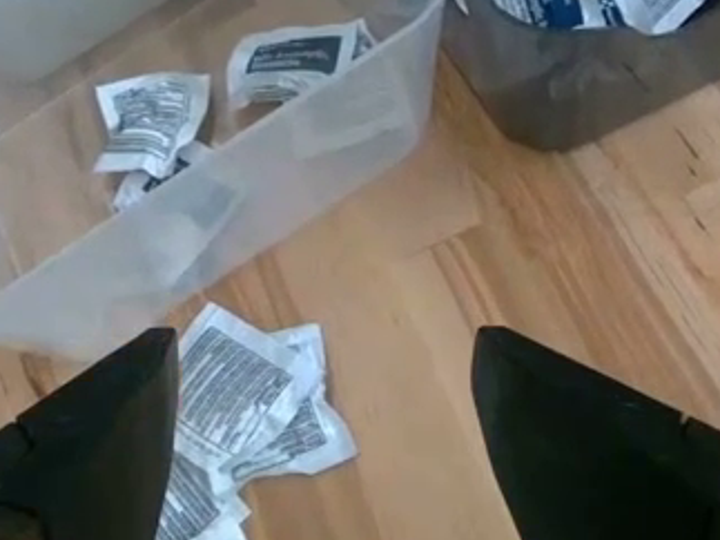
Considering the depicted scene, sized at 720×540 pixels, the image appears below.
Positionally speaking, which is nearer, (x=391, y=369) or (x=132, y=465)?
(x=132, y=465)

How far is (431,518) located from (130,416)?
17.5cm

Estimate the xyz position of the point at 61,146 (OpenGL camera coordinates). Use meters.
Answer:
(-0.132, 0.055, -0.304)

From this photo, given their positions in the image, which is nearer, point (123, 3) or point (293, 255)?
point (293, 255)

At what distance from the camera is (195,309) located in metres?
0.27

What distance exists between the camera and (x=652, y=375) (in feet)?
0.80

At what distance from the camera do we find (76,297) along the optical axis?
0.22 m

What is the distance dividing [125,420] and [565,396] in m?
0.05

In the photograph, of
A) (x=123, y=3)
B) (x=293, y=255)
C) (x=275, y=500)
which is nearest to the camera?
(x=275, y=500)

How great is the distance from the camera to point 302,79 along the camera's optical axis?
277 mm

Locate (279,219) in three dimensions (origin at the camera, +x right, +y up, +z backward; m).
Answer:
(-0.030, 0.018, -0.260)

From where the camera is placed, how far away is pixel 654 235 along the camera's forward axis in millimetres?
258

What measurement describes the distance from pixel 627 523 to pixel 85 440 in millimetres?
53

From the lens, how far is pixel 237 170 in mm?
212

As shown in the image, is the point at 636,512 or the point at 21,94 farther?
the point at 21,94

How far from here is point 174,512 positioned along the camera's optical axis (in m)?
0.24

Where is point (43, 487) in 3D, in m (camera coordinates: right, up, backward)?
(-0.027, -0.018, -0.059)

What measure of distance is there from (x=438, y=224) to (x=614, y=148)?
0.07m

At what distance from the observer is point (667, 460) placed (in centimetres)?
7.0

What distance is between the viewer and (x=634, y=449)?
72mm

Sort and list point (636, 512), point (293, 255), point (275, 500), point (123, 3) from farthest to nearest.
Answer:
point (123, 3), point (293, 255), point (275, 500), point (636, 512)

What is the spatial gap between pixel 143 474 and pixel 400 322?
0.588 ft
